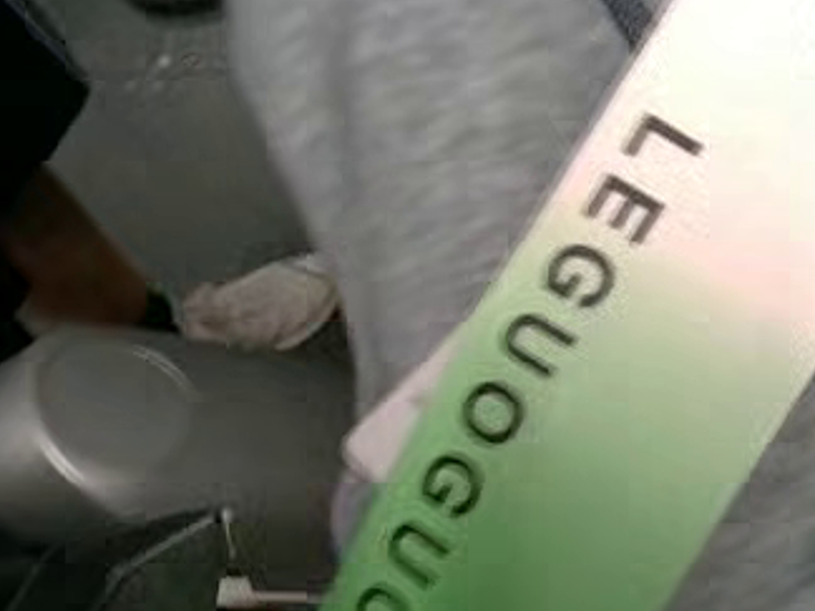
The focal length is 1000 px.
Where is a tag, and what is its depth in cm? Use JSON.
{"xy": [788, 116], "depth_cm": 13.8}
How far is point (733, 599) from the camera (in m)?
0.135
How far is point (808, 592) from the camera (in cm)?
13.1
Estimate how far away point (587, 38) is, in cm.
17.1
